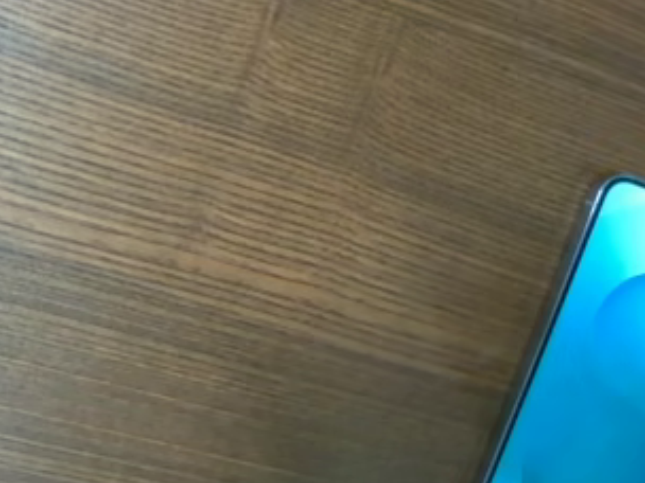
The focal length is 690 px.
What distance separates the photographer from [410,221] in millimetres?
221

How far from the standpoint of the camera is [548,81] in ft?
0.727

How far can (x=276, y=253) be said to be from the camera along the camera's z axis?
0.214 m

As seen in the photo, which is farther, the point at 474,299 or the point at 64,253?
the point at 474,299

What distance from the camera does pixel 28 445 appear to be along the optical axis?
21.0cm

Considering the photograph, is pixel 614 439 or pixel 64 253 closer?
pixel 64 253

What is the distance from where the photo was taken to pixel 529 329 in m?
0.235

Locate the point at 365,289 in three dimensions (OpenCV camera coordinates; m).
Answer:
(0.014, 0.015, 0.221)

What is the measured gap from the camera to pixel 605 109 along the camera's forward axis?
0.227 m

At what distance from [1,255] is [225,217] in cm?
6.6

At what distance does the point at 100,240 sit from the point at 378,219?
0.085 m

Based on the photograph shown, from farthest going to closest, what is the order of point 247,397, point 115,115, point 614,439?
point 614,439 → point 247,397 → point 115,115

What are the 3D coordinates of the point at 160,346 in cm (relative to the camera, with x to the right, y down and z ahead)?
(-5.0, 3.2, 21.2)

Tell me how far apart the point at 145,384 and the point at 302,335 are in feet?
0.168

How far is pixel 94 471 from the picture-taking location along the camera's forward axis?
0.215m

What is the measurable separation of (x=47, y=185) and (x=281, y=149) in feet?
0.227

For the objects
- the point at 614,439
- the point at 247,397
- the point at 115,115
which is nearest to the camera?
the point at 115,115

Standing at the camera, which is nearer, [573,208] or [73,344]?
[73,344]

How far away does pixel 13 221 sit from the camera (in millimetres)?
199

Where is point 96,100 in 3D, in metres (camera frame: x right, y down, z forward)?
(-0.065, -0.041, 0.198)

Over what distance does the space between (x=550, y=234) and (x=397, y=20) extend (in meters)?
0.086

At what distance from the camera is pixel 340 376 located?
225 mm
